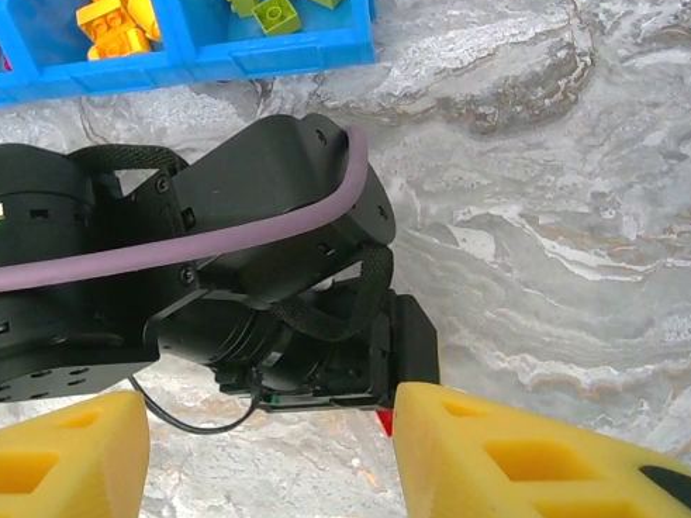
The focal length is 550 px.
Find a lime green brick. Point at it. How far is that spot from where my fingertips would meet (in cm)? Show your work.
Where the fingertips would meet: at (269, 412), depth: about 9.3 cm
Lime green brick: at (276, 14), depth: about 48.5 cm
Forward = object depth - fingertip depth = 48.5 - 9.3 = 39.2 cm
Right of the fingertips: about 1.0 cm
Down from the fingertips: about -20.3 cm
Distance = sqrt(forward^2 + right^2 + down^2) = sqrt(39.2^2 + 1.0^2 + (-20.3)^2) = 44.2 cm
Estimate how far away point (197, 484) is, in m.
0.38
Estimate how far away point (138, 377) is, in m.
0.42
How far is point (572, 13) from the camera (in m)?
0.42
